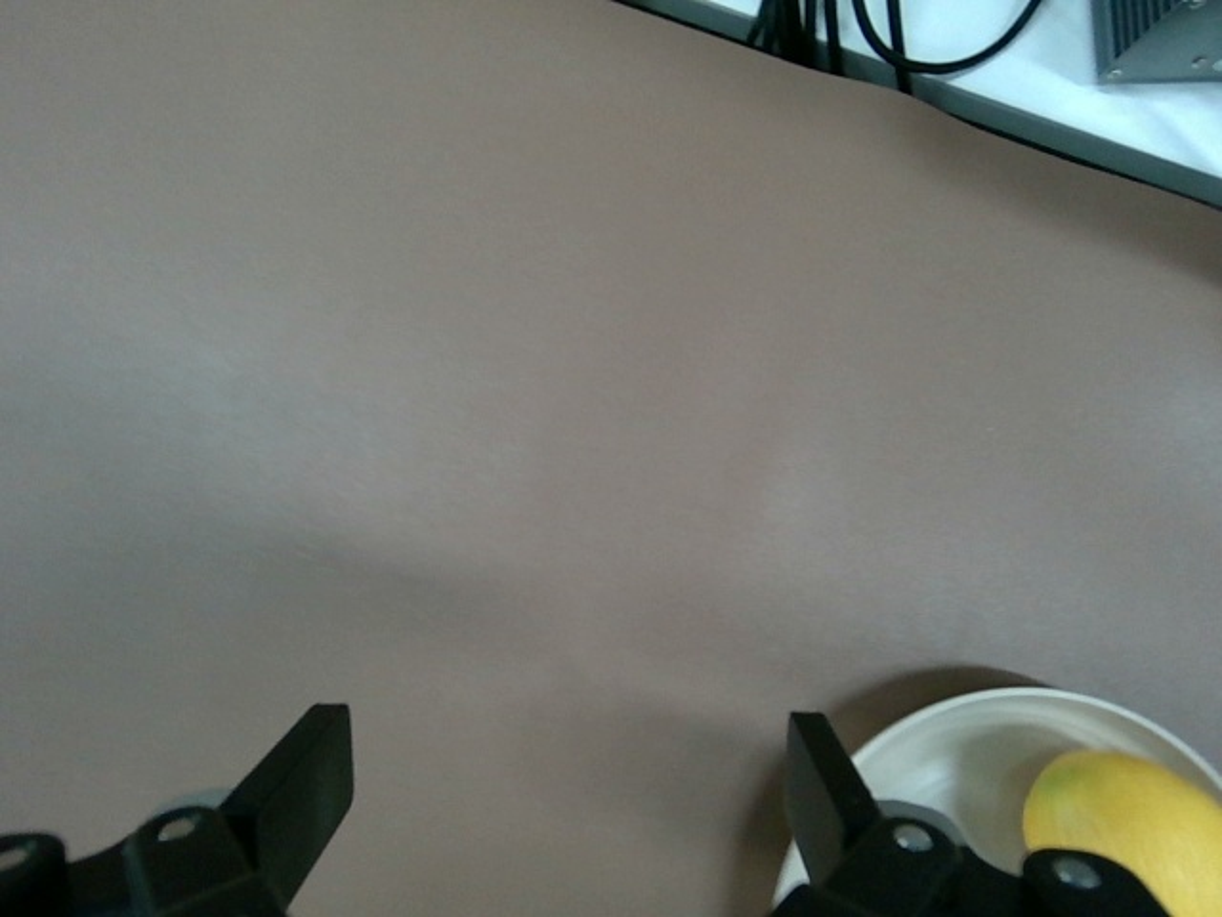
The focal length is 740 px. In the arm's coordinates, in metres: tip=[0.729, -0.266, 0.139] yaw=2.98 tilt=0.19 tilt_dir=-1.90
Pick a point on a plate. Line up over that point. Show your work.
Plate: pixel (965, 759)
Where the gripper would land: (582, 654)
Gap right in the image ≈ 0.152 m
Gap up in the image ≈ -0.044 m
Image right, in the arm's axes = (cos(yaw), sin(yaw)) = (cos(2.98), sin(2.98)) = (-0.987, 0.161)
Image up, in the arm's axes = (-sin(yaw), cos(yaw)) = (-0.161, -0.987)
Move = gap right × image right + gap up × image up = 0.152 × (-0.987, 0.161) + (-0.044) × (-0.161, -0.987) = (-0.143, 0.068) m
Target = tip + move = (0.729, -0.266) + (-0.143, 0.068) = (0.586, -0.198) m
Length of the move = √((-0.143)² + 0.068²) = 0.158 m
Lined up before the move (within 0.02 m)? 0.158 ≥ 0.02, so no
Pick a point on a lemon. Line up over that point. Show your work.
Lemon: pixel (1117, 807)
Where the gripper would land: (582, 654)
Gap right in the image ≈ 0.187 m
Gap up in the image ≈ -0.051 m
Image right, in the arm's axes = (cos(yaw), sin(yaw)) = (cos(2.98), sin(2.98)) = (-0.987, 0.161)
Image up, in the arm's axes = (-sin(yaw), cos(yaw)) = (-0.161, -0.987)
Move = gap right × image right + gap up × image up = 0.187 × (-0.987, 0.161) + (-0.051) × (-0.161, -0.987) = (-0.176, 0.080) m
Target = tip + move = (0.729, -0.266) + (-0.176, 0.080) = (0.553, -0.186) m
Length of the move = √((-0.176)² + 0.080²) = 0.193 m
Lined up before the move (within 0.02 m)? 0.193 ≥ 0.02, so no
